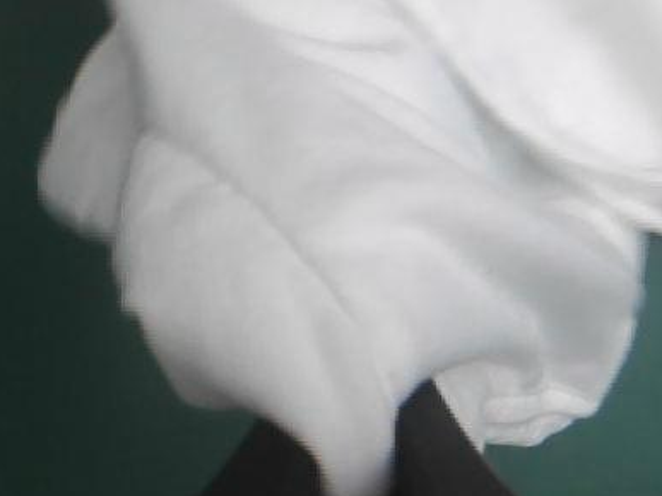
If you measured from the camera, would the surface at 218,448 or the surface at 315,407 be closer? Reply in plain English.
Closer: the surface at 315,407
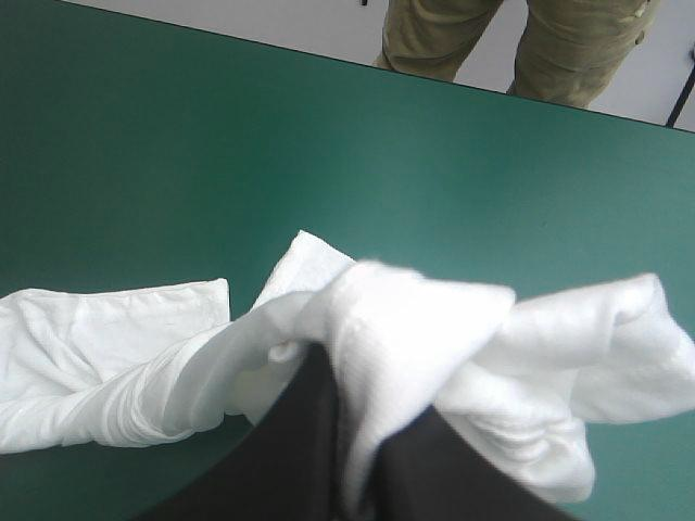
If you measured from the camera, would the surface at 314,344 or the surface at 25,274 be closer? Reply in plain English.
Closer: the surface at 314,344
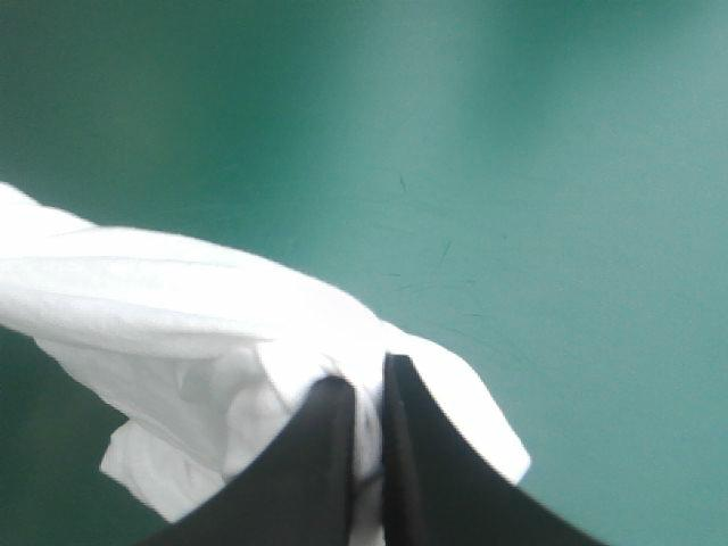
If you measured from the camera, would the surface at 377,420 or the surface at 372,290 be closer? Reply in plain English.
Closer: the surface at 377,420
